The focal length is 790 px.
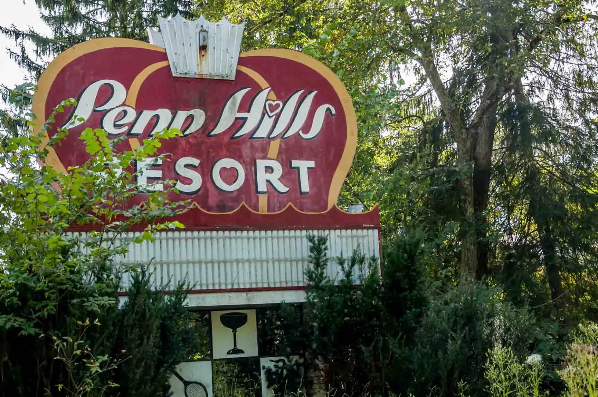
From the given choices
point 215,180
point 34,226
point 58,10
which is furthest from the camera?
point 58,10

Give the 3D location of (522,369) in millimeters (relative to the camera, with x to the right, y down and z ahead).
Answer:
(2701, 2069, 9596)

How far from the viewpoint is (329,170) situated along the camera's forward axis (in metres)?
12.4

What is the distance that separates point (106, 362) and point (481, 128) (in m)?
14.4

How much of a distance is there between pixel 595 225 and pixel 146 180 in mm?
11590

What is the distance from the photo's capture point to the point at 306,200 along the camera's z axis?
12.2 meters

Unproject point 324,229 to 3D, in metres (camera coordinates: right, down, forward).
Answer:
(0.37, 0.45, 11.37)

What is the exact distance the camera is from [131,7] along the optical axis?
27004 mm

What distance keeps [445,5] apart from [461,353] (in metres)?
10.2

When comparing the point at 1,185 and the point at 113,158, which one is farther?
the point at 113,158

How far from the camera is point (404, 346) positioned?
33.3ft

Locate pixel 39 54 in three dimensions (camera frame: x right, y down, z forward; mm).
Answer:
(-9011, -5010, 27110)

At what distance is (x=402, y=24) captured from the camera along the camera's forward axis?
18.9m

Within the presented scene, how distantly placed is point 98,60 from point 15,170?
3983 mm

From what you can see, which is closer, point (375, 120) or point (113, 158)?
point (113, 158)

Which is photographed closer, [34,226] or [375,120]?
[34,226]

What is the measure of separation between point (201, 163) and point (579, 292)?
1085 centimetres

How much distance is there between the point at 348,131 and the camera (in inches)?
498

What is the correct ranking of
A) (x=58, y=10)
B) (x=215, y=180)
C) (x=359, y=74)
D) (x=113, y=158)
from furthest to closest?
1. (x=58, y=10)
2. (x=359, y=74)
3. (x=215, y=180)
4. (x=113, y=158)

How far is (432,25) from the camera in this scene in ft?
59.9

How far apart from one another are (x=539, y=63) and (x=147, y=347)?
43.1ft

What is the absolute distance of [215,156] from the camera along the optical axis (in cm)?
1192

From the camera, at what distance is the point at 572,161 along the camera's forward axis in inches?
762
